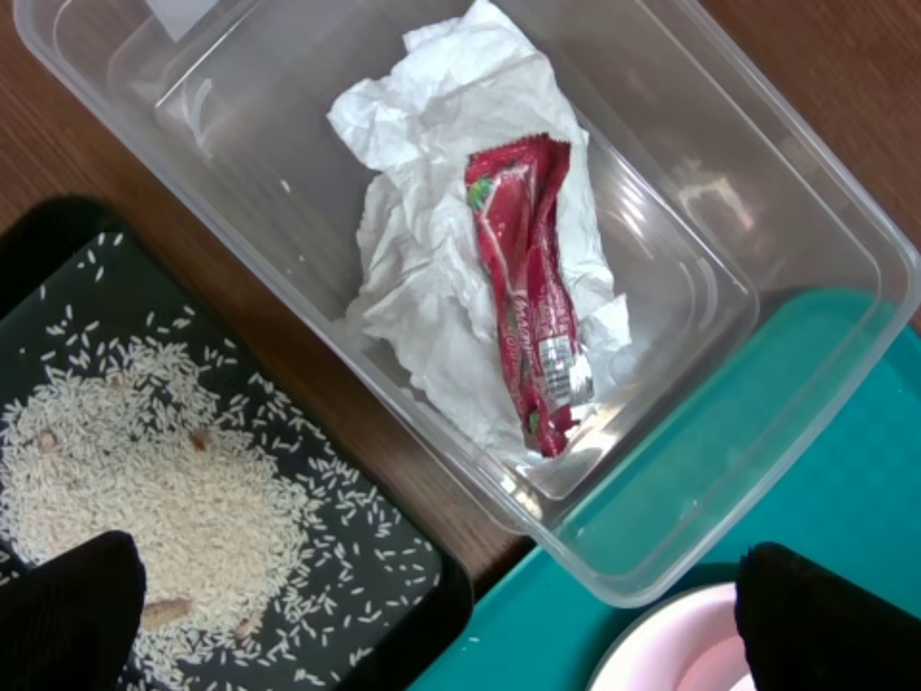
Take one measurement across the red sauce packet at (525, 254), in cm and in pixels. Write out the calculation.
Physical size: about 13.6 cm
Endpoints: (515, 143), (544, 456)
Size in pixels = sqrt((544 - 515)^2 + (456 - 143)^2) = 314 px
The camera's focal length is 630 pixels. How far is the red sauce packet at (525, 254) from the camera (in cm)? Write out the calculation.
Depth = focal length * physical size / size in pixels = 630 * 13.6 / 314 = 27.3 cm
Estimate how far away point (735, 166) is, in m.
0.284
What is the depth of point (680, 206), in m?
0.334
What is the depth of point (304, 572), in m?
0.317
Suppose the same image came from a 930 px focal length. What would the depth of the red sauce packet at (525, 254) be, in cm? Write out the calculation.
Depth = focal length * physical size / size in pixels = 930 * 13.6 / 314 = 40.3 cm
